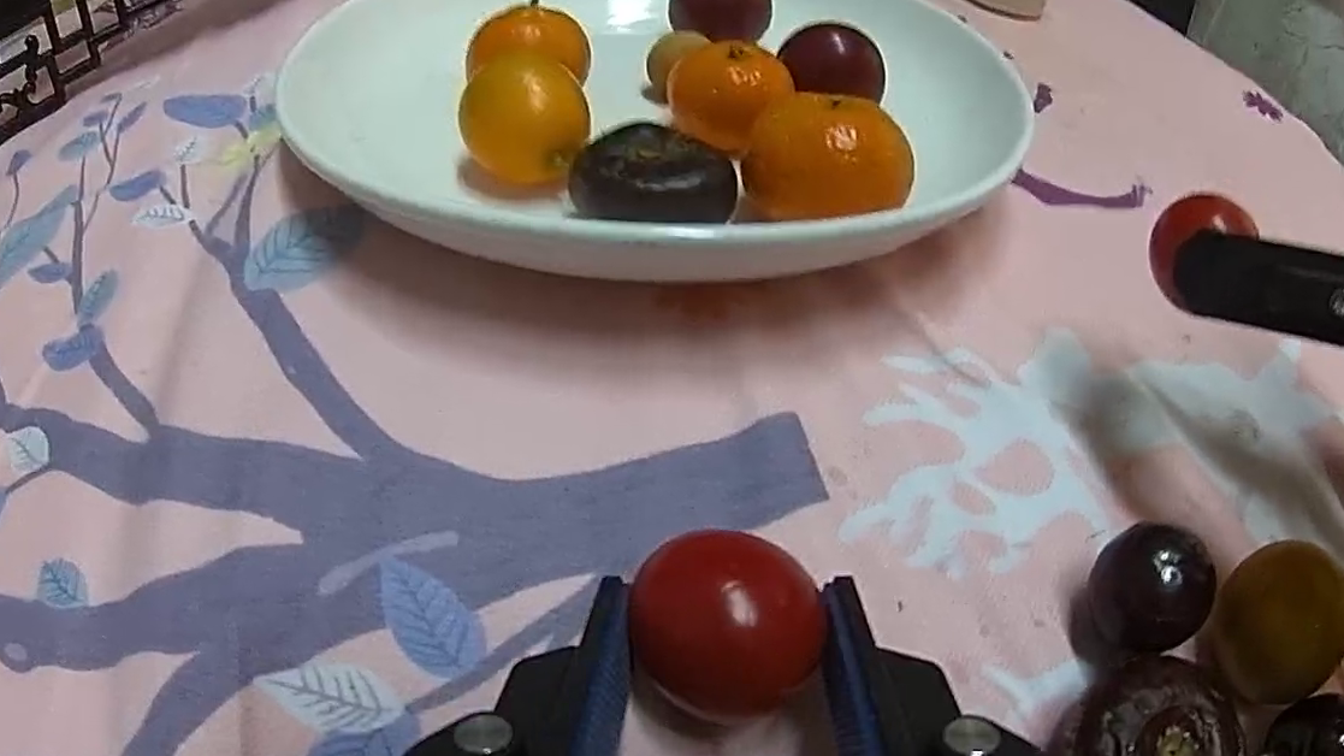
Using top-left origin pixel coordinates, which of the orange fruit seen at (827, 157) or the tomato seen at (726, 619) has the minimum vertical coordinate? the orange fruit
Say someone nudges the white oval plate seen at (372, 86) straight toward the middle of the picture. Would it slide left or right? right
